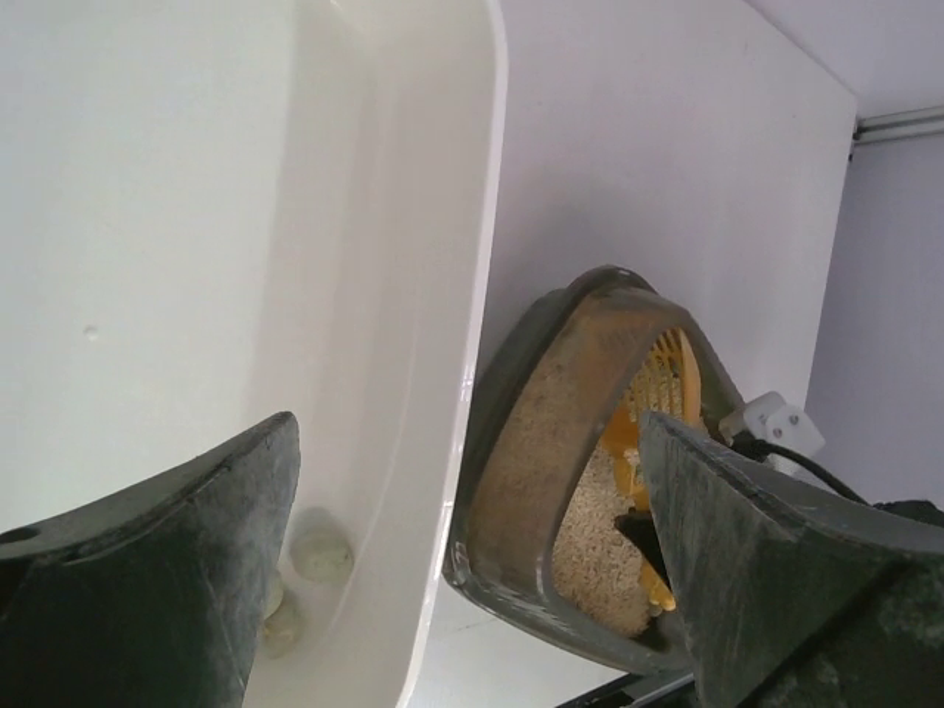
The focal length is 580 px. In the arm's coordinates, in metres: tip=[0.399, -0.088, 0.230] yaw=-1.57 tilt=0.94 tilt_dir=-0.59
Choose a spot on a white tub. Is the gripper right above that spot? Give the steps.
White tub: pixel (247, 188)
Going straight down, the gripper lands at: (241, 347)
Error right in the image: about 0.008 m
Error up in the image: about 0.087 m
Image right, in the arm's axes = (cos(yaw), sin(yaw)) = (cos(-1.57), sin(-1.57)) = (0.001, -1.000)
Image up, in the arm's axes = (-sin(yaw), cos(yaw)) = (1.000, 0.001)
Move = error right * image right + error up * image up = 0.008 * (0.001, -1.000) + 0.087 * (1.000, 0.001) = (0.087, -0.008) m
Goal = tip + move = (0.399, -0.088) + (0.087, -0.008) = (0.486, -0.096) m
Length of the move = sqrt(0.087^2 + (-0.008)^2) = 0.087 m
Lined up (within 0.02 m)? 0.087 >= 0.02, so no
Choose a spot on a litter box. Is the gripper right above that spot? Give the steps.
Litter box: pixel (584, 338)
Going straight down, the gripper lands at: (241, 347)
Error right in the image: about 0.197 m
Error up in the image: about -0.004 m
Image right, in the arm's axes = (cos(yaw), sin(yaw)) = (cos(-1.57), sin(-1.57)) = (0.001, -1.000)
Image up, in the arm's axes = (-sin(yaw), cos(yaw)) = (1.000, 0.001)
Move = error right * image right + error up * image up = 0.197 * (0.001, -1.000) + (-0.004) * (1.000, 0.001) = (-0.004, -0.197) m
Goal = tip + move = (0.399, -0.088) + (-0.004, -0.197) = (0.395, -0.285) m
Length of the move = sqrt((-0.004)^2 + (-0.197)^2) = 0.197 m
Lined up (within 0.02 m)? 0.197 >= 0.02, so no
